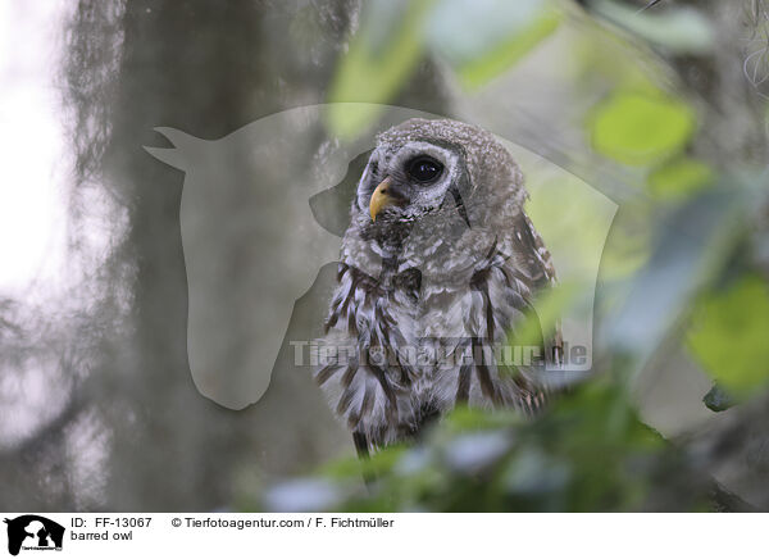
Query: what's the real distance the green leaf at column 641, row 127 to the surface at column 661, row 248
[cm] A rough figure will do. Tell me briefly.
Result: Close to 14 cm.
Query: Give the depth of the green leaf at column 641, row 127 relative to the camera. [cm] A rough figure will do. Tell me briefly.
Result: About 66 cm.
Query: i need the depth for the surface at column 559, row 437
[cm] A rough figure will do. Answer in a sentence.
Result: The depth is 62 cm.
